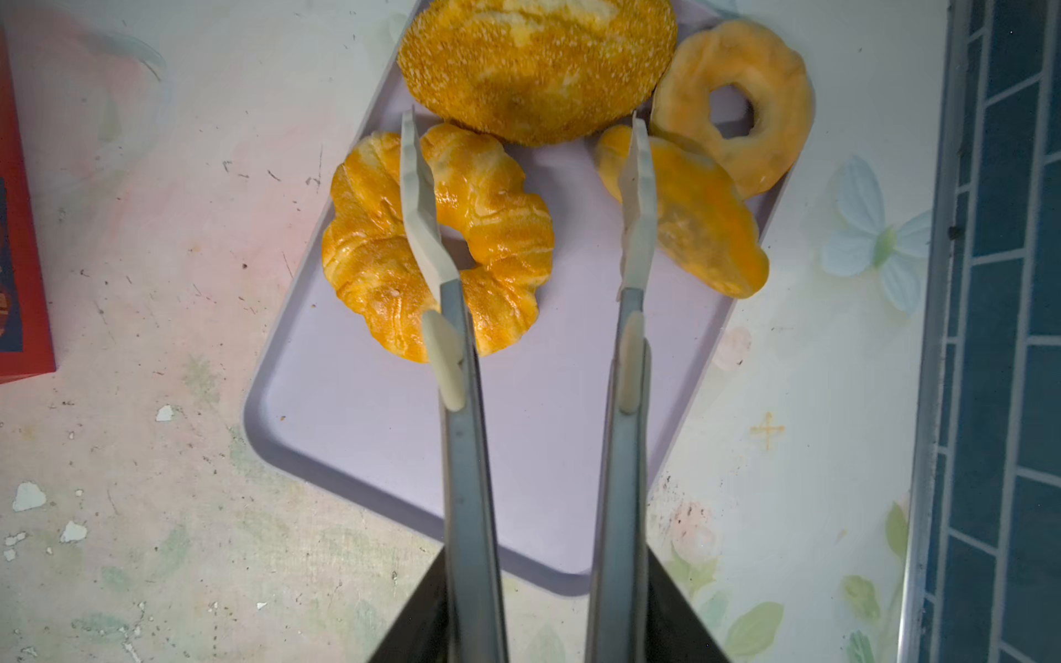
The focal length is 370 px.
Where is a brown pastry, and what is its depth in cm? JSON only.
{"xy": [536, 72], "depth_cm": 20.1}
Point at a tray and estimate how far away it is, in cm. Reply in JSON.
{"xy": [340, 408], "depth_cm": 25.3}
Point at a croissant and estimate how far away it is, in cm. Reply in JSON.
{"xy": [499, 217], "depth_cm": 21.8}
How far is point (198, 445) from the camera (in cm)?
25.1
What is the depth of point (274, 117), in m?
0.248
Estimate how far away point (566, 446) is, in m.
0.263
